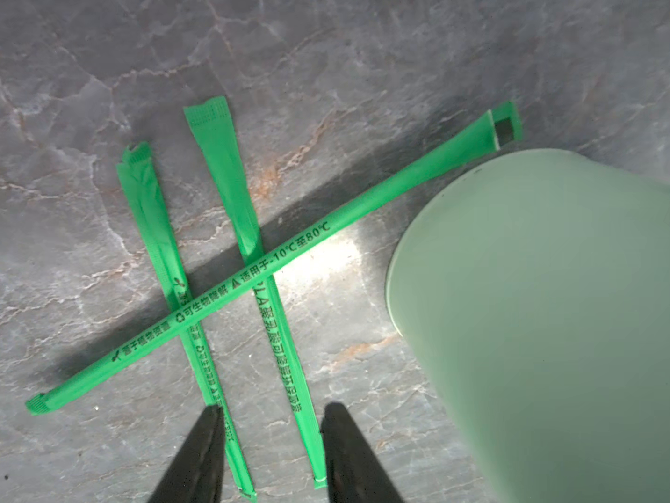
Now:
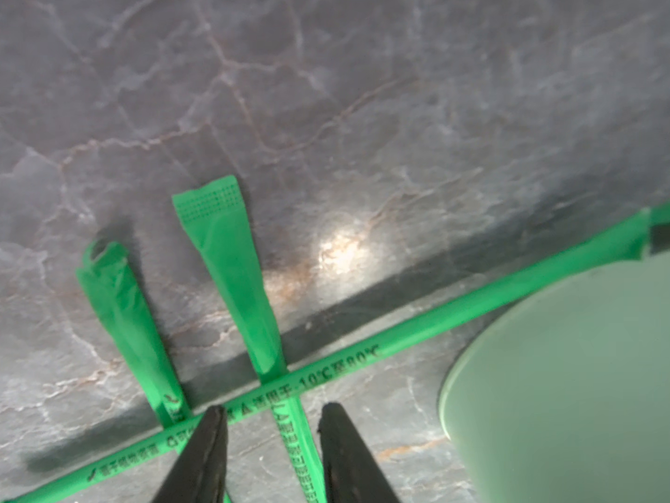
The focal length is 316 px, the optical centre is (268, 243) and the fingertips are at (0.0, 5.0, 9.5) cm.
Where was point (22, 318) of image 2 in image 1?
[73, 212]
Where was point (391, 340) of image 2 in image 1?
[336, 217]
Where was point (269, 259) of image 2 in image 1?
[249, 162]
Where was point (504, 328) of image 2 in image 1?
[424, 220]
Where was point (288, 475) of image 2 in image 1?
[273, 375]
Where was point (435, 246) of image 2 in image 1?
[363, 151]
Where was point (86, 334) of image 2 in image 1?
[118, 227]
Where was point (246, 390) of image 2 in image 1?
[235, 273]
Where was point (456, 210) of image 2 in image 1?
[374, 123]
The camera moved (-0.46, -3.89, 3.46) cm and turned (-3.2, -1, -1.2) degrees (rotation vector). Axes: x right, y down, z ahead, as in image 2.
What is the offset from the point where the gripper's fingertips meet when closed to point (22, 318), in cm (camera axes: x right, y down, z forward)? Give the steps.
In image 1: (73, 212)
Lens distortion: small
Corrected for the turn = (73, 212) rotated by (3.2, 1, 1.2) degrees = (80, 190)
Shift in y = 190 - 318 = -128 px
Pixels from centre = 190 - 243 = -53 px
Depth = (focal length * move down - pixels from centre * move ahead) / shift = (316 * (-3.89) - (-53) * 3.46) / (-128) = (-1229.24 - (-183.38)) / (-128) = -1045.86 / (-128) = 8.2 cm
Right of the camera = (x - centre x) * depth / focal length = (22 - 268) * 8.2 / 316 = -6.4 cm
Down from the camera = (y - centre y) * depth / focal length = (318 - 243) * 8.2 / 316 = 1.9 cm
From the fingertips = (right, down, depth) - fingertips = (-6.4, 1.9, 8.2) - (0.0, 5.0, 9.5) = (-6.4, -3.1, -1.3) cm
Is that point where the fingertips would close? no
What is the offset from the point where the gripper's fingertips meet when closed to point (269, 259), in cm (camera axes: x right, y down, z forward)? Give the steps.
In image 1: (249, 162)
Lens distortion: small
Corrected for the turn = (249, 162) rotated by (3.2, 1, 1.2) degrees = (256, 143)
Shift in y = 143 - 259 = -116 px
Pixels from centre = 143 - 243 = -100 px
Depth = (focal length * move down - pixels from centre * move ahead) / shift = (316 * (-3.89) - (-100) * 3.46) / (-116) = (-1229.24 - (-346)) / (-116) = -883.24 / (-116) = 7.6 cm
Right of the camera = (x - centre x) * depth / focal length = (269 - 268) * 7.6 / 316 = 0.0 cm
Down from the camera = (y - centre y) * depth / focal length = (259 - 243) * 7.6 / 316 = 0.4 cm
From the fingertips = (right, down, depth) - fingertips = (0.0, 0.4, 7.6) - (0.0, 5.0, 9.5) = (0.0, -4.6, -1.9) cm
Is that point where the fingertips would close? no
